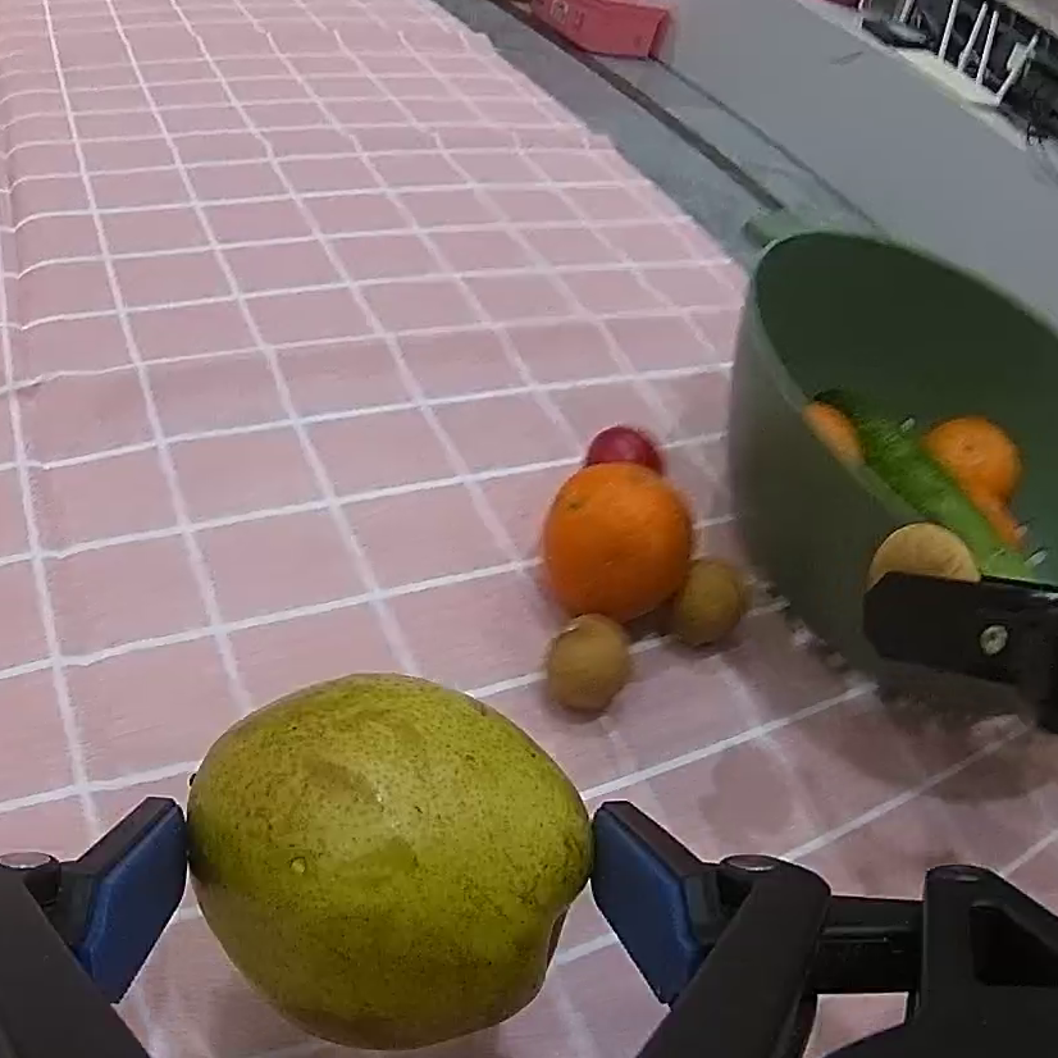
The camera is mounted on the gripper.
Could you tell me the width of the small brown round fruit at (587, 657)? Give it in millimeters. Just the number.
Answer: 23
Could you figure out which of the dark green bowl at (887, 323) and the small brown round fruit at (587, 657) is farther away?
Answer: dark green bowl
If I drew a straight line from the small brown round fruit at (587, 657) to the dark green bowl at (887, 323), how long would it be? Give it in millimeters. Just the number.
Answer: 216
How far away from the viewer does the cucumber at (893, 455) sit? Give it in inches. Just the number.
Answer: 11.4
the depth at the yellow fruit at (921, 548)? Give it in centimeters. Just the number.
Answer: 18.6
